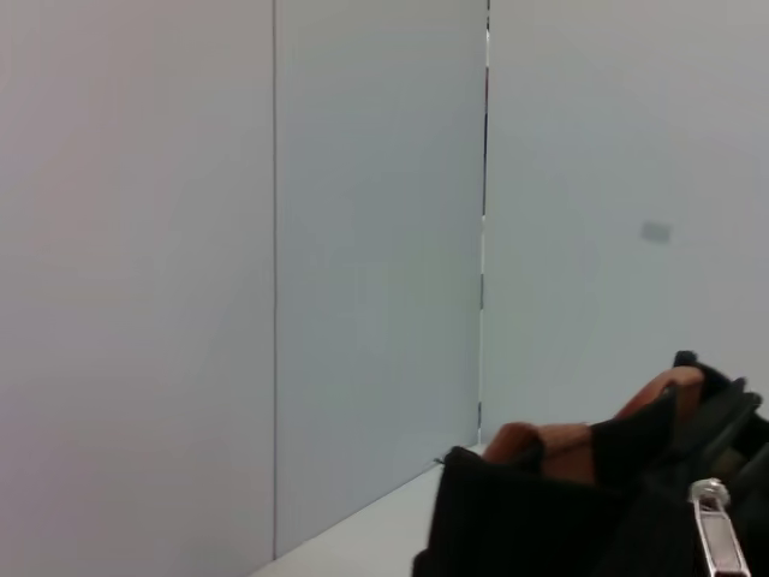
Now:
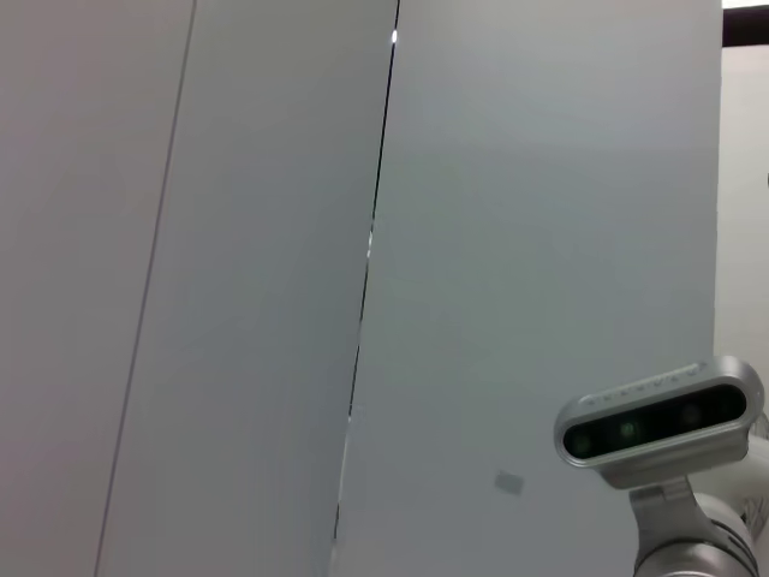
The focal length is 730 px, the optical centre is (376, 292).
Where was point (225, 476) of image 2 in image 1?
[374, 248]
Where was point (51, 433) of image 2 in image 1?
[217, 208]
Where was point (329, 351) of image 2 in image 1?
[458, 127]
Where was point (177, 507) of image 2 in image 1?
[336, 275]
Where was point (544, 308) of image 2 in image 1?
[686, 46]
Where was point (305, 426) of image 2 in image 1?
[443, 202]
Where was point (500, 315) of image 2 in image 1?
[637, 62]
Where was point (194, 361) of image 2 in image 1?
[329, 140]
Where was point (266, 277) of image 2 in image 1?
[385, 52]
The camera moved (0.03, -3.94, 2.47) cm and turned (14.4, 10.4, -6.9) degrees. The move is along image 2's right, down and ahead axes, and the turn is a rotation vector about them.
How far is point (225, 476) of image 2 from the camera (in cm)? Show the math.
Match in image 1: (374, 248)
Lens distortion: small
With the camera's turn undone = (374, 248) rotated by (-14.4, -10.4, 6.9) degrees = (233, 426)
Disparity in y = 426 - 476 = -50 px
Pixels from centre = 426 - 292 = 134 px
Depth = (focal length × move down - pixels from centre × move ahead) / disparity = (730 × (-3.94) - 134 × 2.47) / (-50) = (-2876.2 - 330.98) / (-50) = -3207.18 / (-50) = 64.1 cm
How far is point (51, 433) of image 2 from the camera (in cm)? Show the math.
Match in image 1: (217, 208)
Lens distortion: small
With the camera's turn undone = (217, 208) rotated by (-14.4, -10.4, 6.9) degrees = (71, 365)
Disparity in y = 365 - 433 = -68 px
Pixels from centre = 365 - 292 = 73 px
Depth = (focal length × move down - pixels from centre × move ahead) / disparity = (730 × (-3.94) - 73 × 2.47) / (-68) = (-2876.2 - 180.31) / (-68) = -3056.51 / (-68) = 44.9 cm
